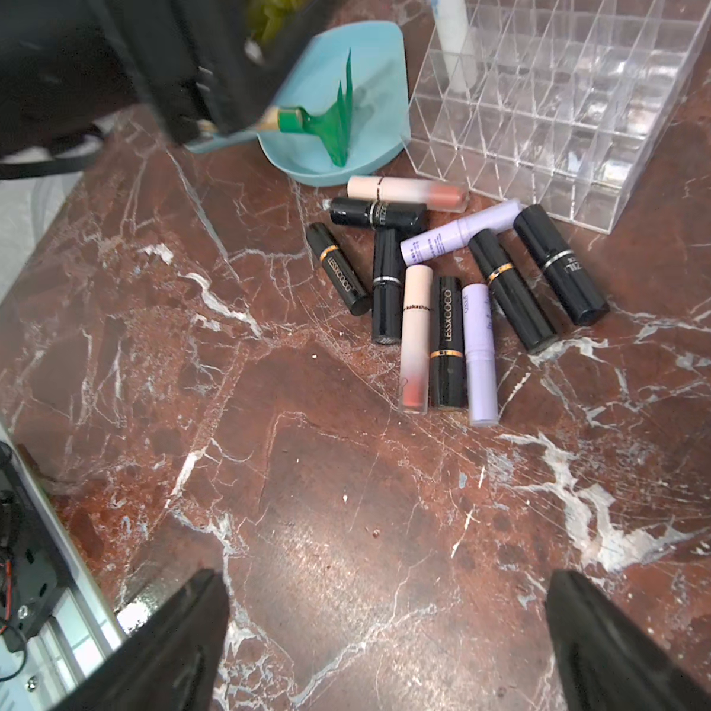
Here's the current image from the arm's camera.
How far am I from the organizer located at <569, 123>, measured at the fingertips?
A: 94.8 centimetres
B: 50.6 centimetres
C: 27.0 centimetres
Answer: C
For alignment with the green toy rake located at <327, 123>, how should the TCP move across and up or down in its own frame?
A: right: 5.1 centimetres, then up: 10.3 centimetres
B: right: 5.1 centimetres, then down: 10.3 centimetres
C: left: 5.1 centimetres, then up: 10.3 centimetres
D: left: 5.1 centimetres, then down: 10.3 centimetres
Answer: C
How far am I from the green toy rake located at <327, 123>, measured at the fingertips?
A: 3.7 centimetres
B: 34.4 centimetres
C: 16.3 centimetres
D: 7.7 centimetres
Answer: B
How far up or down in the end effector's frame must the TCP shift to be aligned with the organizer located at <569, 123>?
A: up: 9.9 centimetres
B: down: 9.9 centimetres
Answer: A
